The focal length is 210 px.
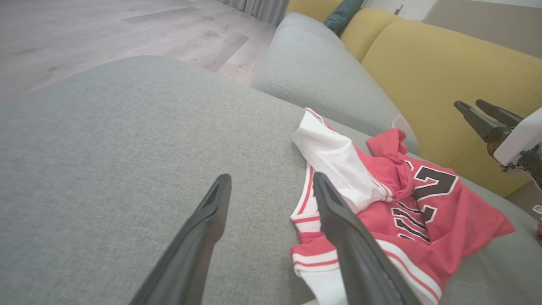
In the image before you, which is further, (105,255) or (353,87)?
(353,87)

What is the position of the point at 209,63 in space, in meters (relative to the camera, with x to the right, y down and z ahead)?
(-0.389, -0.620, 1.294)

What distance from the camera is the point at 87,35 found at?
1017 mm

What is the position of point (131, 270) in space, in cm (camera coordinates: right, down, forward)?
(-9.0, 7.0, 13.0)

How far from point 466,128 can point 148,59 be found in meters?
0.804

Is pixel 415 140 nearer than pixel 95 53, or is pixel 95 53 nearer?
pixel 415 140

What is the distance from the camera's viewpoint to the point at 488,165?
567 millimetres

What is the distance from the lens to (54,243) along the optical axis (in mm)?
125

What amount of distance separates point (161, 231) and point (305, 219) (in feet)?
0.384

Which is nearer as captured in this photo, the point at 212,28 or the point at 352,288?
the point at 352,288

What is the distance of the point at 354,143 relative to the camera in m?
0.357

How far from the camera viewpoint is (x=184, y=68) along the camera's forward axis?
359mm

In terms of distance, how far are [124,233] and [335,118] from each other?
1.822ft

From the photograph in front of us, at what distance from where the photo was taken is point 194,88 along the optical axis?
0.309m

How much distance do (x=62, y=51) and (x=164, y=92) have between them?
1.049 m

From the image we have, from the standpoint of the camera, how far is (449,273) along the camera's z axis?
0.549 ft

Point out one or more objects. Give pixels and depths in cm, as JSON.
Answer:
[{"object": "garment", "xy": [445, 220], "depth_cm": 22.2}]

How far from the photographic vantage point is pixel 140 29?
4.251 feet
